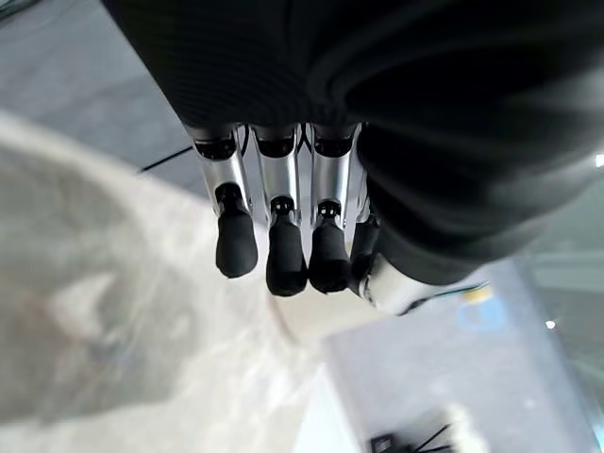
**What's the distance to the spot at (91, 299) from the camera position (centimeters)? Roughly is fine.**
10 cm.

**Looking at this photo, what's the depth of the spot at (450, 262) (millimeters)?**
76 mm.

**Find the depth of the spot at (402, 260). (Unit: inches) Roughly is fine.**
4 in.

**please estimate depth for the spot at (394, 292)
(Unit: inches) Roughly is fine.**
4 in.

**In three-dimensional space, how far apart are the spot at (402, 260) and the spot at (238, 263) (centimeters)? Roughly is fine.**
7 cm.

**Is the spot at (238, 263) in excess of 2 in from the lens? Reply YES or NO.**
YES.

